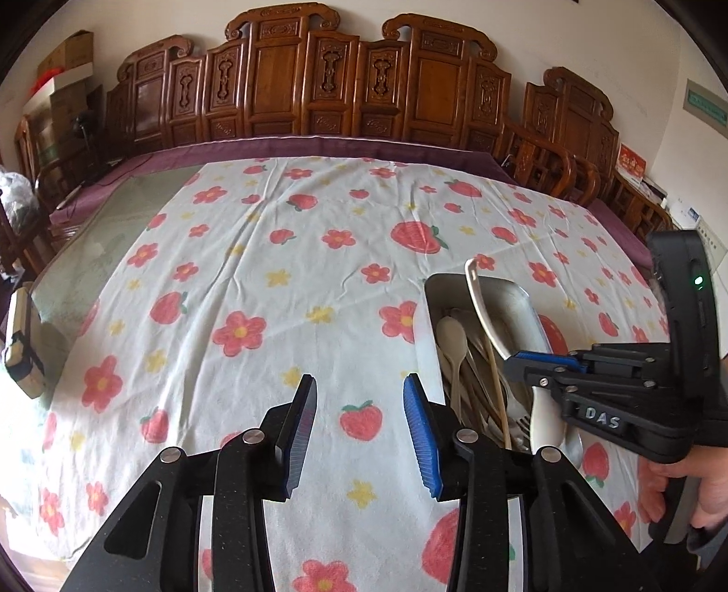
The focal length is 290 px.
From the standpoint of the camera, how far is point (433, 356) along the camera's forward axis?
21.1cm

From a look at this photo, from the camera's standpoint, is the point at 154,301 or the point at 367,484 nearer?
the point at 367,484

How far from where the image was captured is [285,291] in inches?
12.25

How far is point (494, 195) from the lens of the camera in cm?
56.0

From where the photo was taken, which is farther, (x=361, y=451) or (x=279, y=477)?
(x=361, y=451)

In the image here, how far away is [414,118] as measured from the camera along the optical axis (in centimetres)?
106.3

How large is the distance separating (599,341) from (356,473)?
374 mm

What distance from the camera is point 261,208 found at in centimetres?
42.8

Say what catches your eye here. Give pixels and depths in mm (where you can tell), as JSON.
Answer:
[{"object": "small strapped box", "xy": [24, 347]}, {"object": "tray", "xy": [523, 297], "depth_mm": 271}]

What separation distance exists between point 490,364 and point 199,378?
0.943ft

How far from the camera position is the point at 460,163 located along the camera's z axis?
3.248 feet

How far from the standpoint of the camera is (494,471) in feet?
0.197

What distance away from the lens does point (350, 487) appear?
0.183 metres

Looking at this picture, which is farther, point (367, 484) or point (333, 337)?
point (333, 337)

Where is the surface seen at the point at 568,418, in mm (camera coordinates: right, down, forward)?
(118, 68, 121)

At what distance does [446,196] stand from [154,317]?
51.8cm

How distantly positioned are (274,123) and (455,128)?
801mm

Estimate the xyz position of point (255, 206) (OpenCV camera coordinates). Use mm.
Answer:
(-177, -148, 430)
